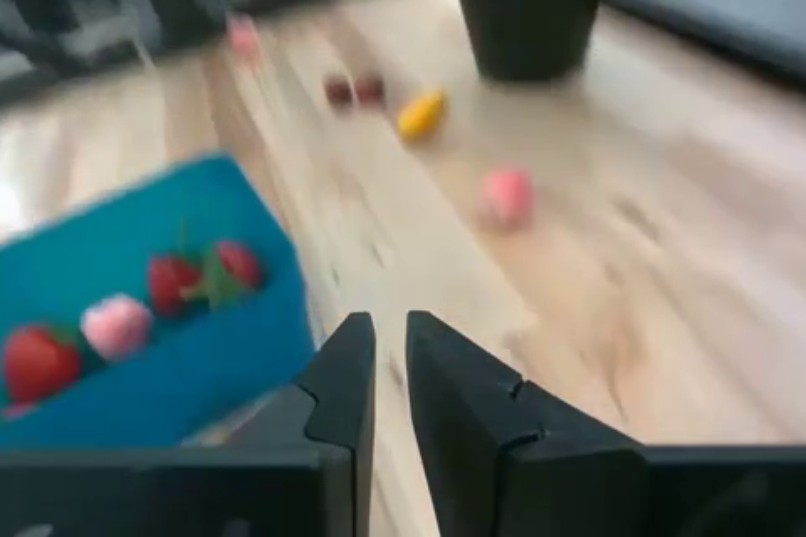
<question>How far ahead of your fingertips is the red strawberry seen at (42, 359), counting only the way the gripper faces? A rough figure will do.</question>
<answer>Looks like 13 cm.</answer>
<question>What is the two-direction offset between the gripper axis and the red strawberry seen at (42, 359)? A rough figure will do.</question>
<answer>Aligning the claw with the red strawberry seen at (42, 359) in the gripper frame takes 16 cm to the left and 10 cm down.</answer>
